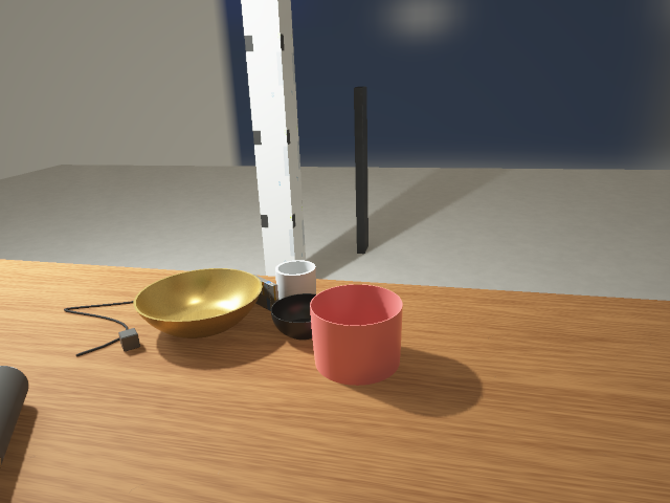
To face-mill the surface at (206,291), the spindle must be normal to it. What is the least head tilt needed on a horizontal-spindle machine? 43°
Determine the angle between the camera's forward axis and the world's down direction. 70°
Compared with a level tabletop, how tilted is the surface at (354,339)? 89°
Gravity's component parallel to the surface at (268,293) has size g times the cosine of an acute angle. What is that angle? 0°
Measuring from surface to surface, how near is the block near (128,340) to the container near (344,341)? 24.1 cm
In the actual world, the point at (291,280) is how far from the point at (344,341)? 20.8 cm
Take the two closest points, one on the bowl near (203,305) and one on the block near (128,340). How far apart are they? 1.8 cm
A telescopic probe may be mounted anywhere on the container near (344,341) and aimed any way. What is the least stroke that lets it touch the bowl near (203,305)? 10.1 cm
